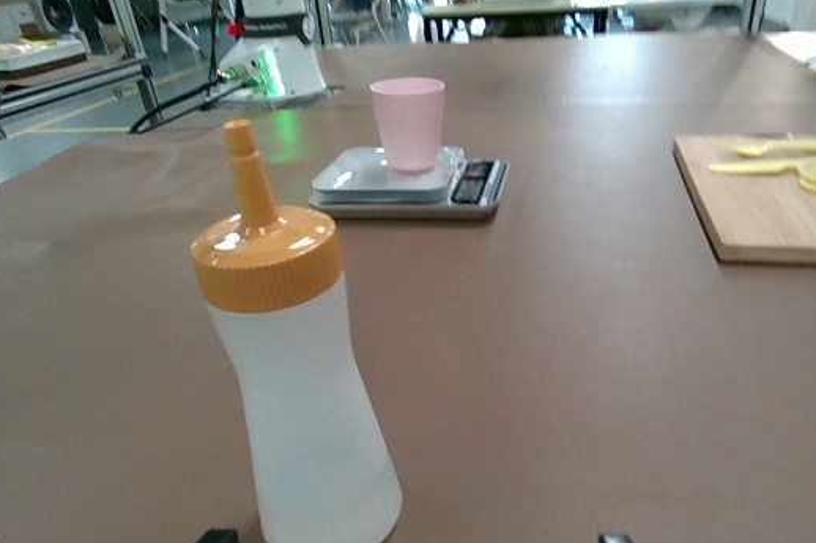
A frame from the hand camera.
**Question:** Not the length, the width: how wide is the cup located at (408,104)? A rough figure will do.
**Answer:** 7 cm

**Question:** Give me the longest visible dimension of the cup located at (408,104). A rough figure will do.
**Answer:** 10 cm

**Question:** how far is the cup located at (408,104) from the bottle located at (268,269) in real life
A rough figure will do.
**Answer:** 46 cm

